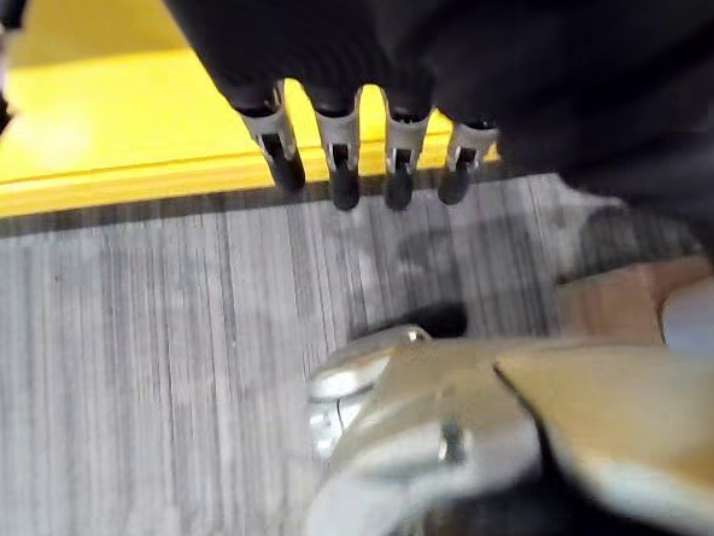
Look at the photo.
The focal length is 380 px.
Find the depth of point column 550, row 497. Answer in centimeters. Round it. 10 cm
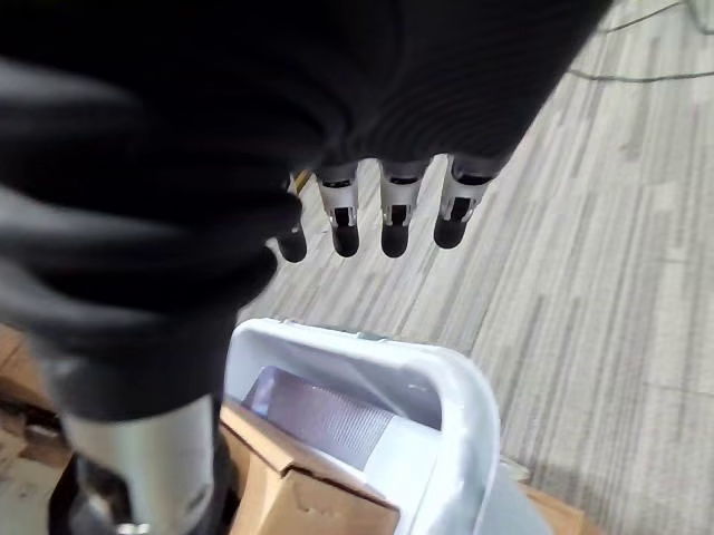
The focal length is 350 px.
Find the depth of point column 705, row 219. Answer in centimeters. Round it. 64 cm
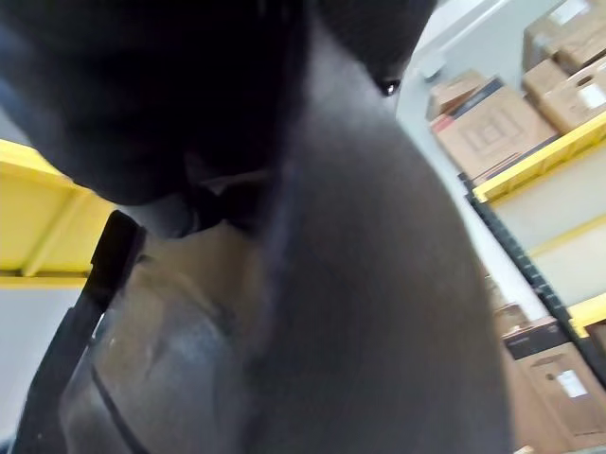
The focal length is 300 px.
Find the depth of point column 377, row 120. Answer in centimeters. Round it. 8 cm
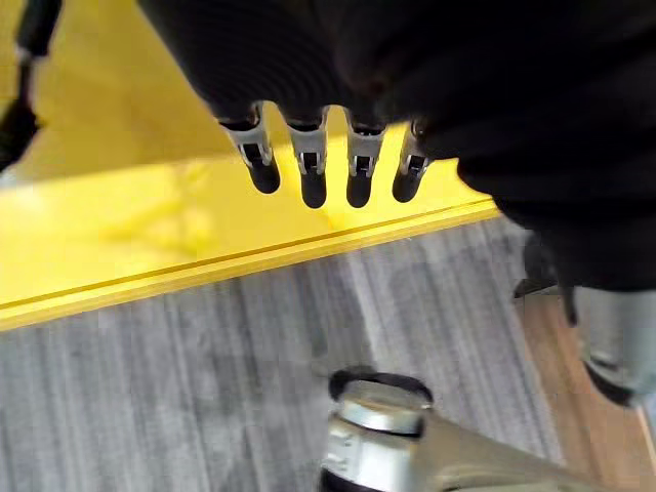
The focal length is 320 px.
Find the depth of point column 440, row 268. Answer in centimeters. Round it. 65 cm
